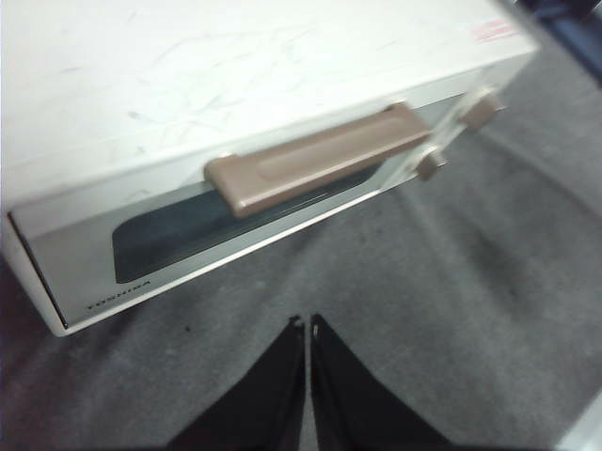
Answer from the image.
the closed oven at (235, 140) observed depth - 188 mm.
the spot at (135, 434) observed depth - 296 mm.
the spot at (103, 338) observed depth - 317 mm.
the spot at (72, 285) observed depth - 230 mm.
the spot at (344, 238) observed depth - 435 mm.
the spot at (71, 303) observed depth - 252 mm.
